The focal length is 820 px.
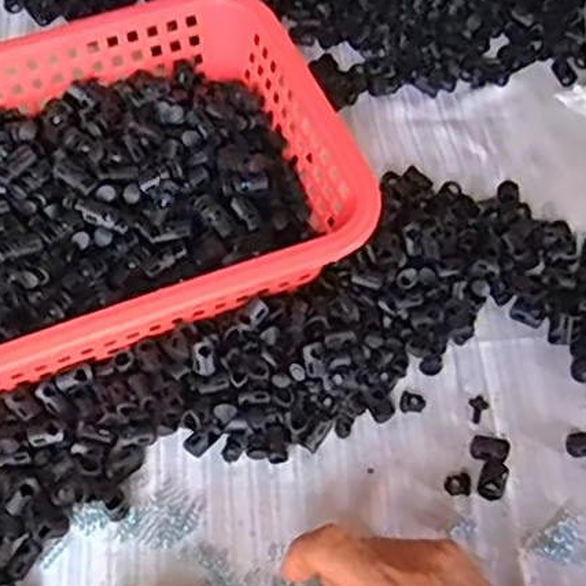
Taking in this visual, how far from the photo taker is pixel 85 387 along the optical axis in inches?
18.10

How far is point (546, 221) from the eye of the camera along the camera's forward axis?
534 mm

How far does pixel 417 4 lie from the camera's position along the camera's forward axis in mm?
620

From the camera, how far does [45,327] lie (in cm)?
44.0

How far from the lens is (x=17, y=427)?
1.418ft

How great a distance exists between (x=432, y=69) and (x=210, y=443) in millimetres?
319

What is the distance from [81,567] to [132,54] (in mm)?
314

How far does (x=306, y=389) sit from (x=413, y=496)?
0.268 ft

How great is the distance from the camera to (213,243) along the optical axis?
0.452 m

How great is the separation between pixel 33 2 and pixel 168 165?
0.728ft

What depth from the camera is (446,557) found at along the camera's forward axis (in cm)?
36.5

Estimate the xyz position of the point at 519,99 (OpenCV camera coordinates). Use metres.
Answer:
(0.158, -0.135, 0.594)

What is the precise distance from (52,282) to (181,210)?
84 millimetres

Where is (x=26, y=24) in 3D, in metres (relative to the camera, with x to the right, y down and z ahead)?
(-0.196, -0.196, 0.611)

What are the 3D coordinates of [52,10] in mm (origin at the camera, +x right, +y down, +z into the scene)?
(-176, -206, 610)

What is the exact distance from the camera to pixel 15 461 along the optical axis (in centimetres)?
42.9

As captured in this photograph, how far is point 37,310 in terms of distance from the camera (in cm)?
44.3

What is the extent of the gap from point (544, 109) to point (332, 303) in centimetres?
23.2
